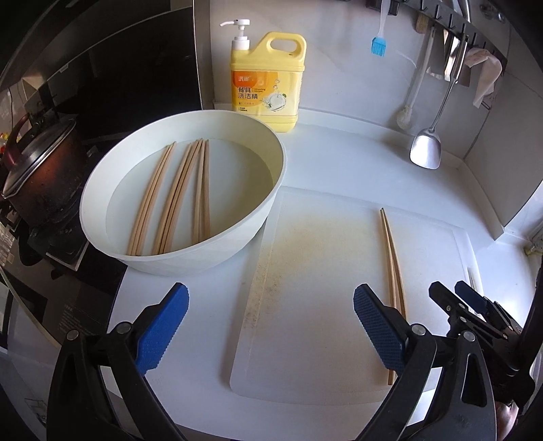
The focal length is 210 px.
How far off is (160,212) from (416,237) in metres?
0.374

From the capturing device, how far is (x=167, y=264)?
0.168 m

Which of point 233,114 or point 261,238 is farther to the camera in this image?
point 233,114

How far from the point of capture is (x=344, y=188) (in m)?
0.324

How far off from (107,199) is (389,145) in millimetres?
610

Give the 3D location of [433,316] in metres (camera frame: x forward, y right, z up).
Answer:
(0.192, 0.212, -0.118)

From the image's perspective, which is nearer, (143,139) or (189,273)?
(189,273)

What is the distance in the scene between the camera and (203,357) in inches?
6.93

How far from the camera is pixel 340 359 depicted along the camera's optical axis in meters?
0.172

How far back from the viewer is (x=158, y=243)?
0.724 feet

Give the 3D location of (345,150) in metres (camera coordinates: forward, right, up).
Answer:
(0.398, 0.156, 0.161)

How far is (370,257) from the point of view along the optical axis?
9.50 inches

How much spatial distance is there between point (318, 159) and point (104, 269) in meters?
0.401

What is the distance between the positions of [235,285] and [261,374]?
102 millimetres

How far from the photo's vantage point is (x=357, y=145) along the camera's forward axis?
16.35 inches

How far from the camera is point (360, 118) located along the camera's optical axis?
0.427m
